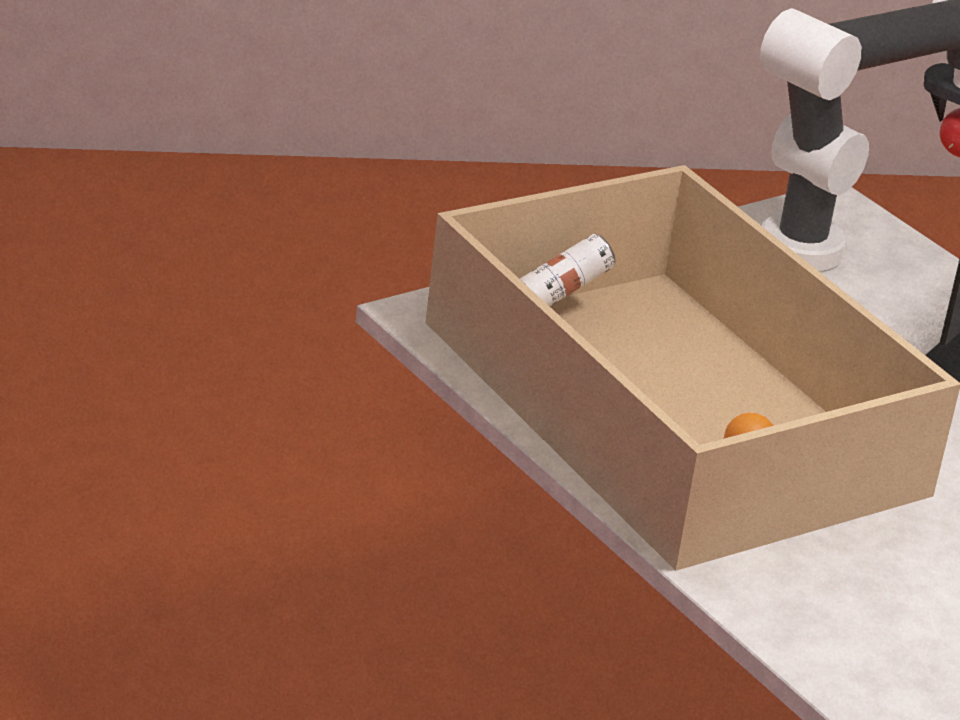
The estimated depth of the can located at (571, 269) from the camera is 3.45 meters.
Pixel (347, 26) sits 5.68 meters from the camera.
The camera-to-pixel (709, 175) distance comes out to 5.97 meters.
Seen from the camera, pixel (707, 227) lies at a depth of 3.55 meters.
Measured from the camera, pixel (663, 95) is 5.88 meters away.
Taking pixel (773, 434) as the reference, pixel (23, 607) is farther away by 1.32 meters.
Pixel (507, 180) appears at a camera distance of 5.84 meters.
